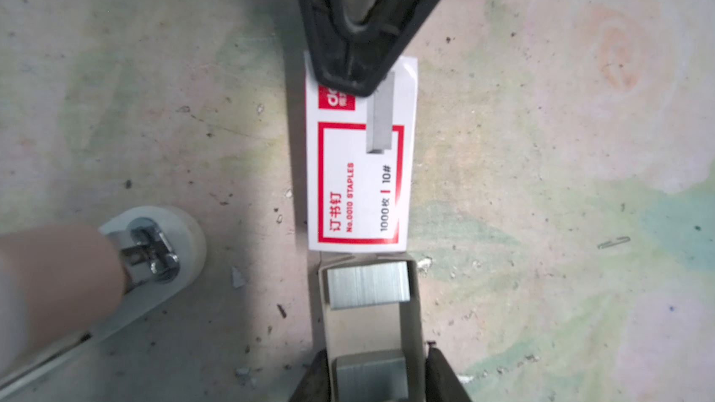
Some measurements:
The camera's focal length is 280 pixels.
Q: Sighting down the gripper, is the staples at (368, 287) within 4.3 centimetres of that line? Reply YES or NO.
A: YES
Q: The short grey strip at (380, 114) within 10 centimetres of the fingers' ends? Reply YES or NO.
A: YES
Q: sideways and vertical correction to aim the gripper at the grey inner tray at (364, 329)?
A: 0.3 centimetres to the left; 1.5 centimetres up
Q: how far to strafe and how far to raise or lower to aim at the red-and-white box at (360, 192)
A: 0.4 centimetres to the left; 5.1 centimetres up
Q: How far is it, along the gripper's heading, from the fingertips to the red-and-white box at (360, 192)?
A: 1.4 centimetres
